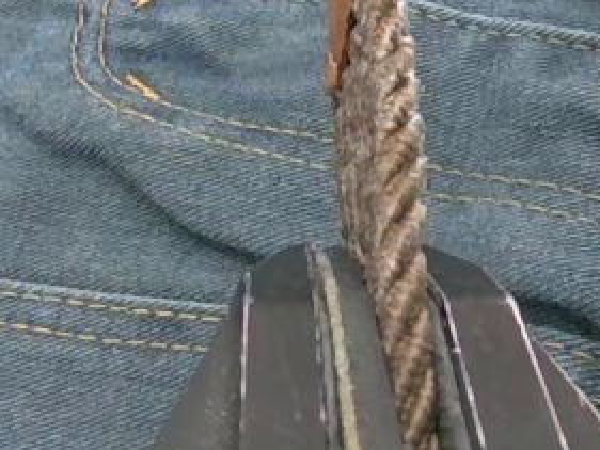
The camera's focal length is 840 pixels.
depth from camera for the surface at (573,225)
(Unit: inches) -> About 5.5 in.
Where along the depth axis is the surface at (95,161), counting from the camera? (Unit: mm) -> About 172 mm.
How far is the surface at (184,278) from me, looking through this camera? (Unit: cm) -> About 15.7 cm.
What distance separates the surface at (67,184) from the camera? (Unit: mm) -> About 172 mm.
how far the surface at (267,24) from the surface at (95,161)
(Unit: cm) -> About 4.6 cm.
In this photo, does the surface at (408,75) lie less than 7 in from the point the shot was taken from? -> Yep.
